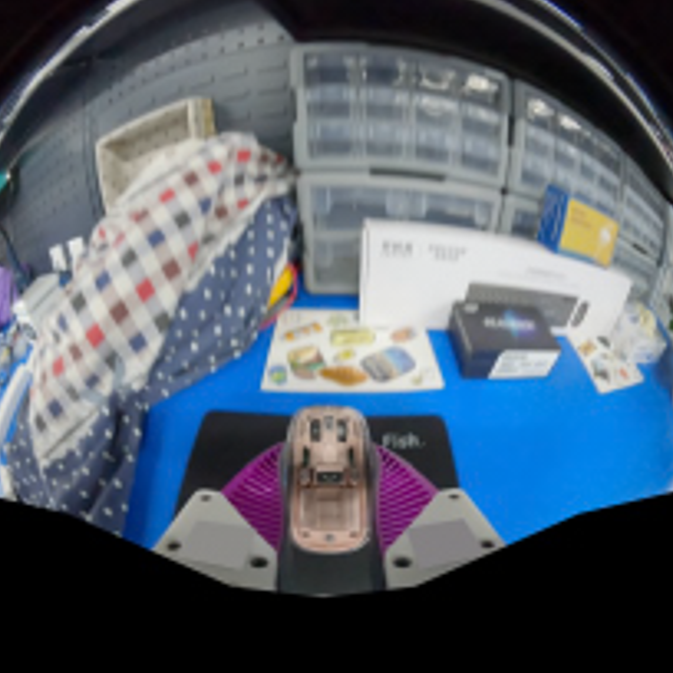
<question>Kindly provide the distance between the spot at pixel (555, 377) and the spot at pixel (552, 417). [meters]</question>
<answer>0.08 m</answer>
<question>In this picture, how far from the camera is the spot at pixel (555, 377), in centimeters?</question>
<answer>32 cm</answer>
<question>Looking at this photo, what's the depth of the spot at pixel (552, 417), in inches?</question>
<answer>11 in</answer>
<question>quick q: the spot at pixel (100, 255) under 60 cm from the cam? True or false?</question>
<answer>true</answer>
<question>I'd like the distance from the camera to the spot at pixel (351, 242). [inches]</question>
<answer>15 in</answer>
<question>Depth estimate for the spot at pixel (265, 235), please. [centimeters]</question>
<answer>34 cm</answer>
